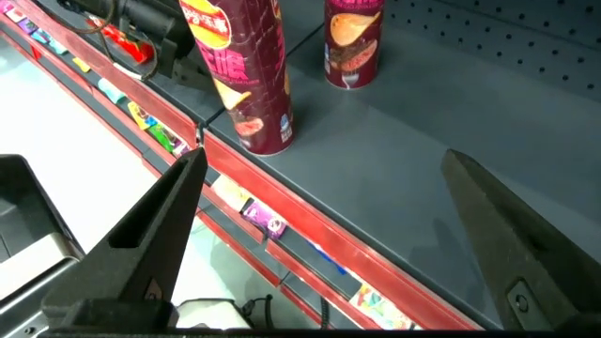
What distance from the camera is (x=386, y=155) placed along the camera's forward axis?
1.096 feet

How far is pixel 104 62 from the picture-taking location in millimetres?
479

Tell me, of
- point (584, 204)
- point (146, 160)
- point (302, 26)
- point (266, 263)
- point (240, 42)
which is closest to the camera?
point (240, 42)

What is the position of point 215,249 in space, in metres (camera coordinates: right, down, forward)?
(-0.334, 0.305, 1.206)

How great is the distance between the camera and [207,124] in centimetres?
38.4

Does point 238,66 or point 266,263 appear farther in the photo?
point 266,263

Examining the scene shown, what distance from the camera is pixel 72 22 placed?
535 millimetres

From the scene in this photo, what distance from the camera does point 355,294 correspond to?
644 mm

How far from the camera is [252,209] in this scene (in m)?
0.75

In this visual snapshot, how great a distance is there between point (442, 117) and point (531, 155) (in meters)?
0.09

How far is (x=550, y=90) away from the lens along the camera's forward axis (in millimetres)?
362

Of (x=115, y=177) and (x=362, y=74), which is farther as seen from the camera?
(x=115, y=177)

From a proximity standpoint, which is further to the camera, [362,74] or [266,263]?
[266,263]

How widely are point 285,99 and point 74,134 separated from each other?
1.74 meters

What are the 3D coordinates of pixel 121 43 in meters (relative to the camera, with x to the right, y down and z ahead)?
(-0.275, -0.195, 0.470)

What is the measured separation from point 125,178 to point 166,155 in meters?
0.68

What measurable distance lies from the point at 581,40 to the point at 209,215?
112.5cm

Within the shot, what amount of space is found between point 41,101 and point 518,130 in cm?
220.0

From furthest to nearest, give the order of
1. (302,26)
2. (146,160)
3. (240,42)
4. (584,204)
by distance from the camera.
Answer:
1. (146,160)
2. (302,26)
3. (584,204)
4. (240,42)

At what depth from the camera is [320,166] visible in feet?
1.09

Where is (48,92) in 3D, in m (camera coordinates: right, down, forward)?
(-1.434, -0.447, 1.743)

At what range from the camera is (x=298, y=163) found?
33.7 cm

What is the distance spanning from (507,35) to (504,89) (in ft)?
0.21
